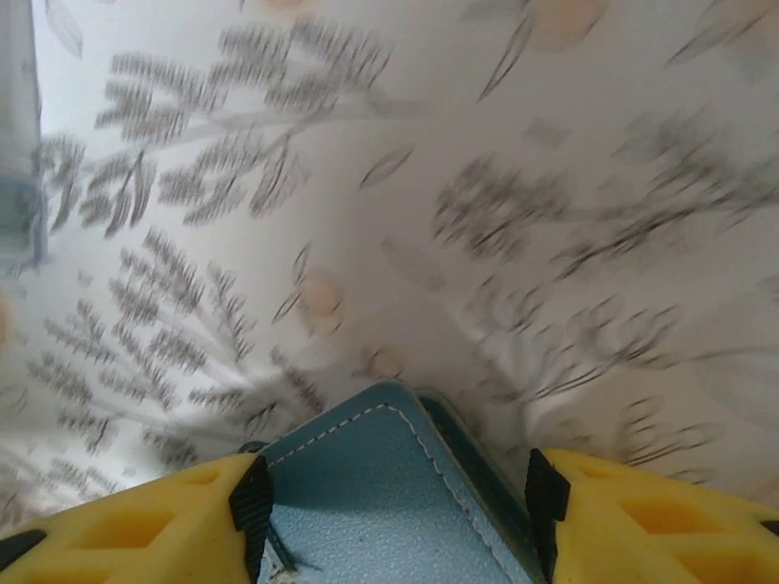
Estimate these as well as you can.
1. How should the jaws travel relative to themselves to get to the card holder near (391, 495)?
left by 0.2 cm; down by 0.2 cm; back by 0.4 cm
